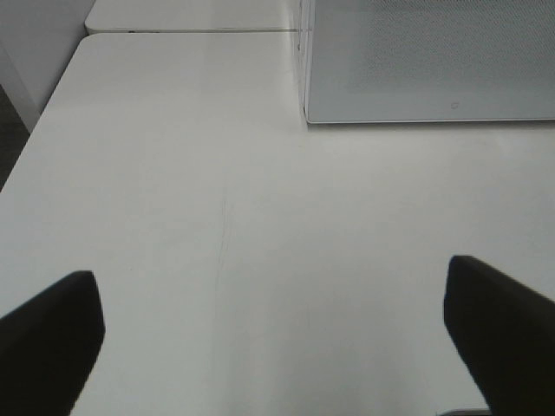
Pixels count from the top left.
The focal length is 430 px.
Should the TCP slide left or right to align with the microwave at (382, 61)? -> right
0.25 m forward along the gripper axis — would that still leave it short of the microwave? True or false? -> true
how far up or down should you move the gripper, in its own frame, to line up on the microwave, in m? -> up by 0.036 m
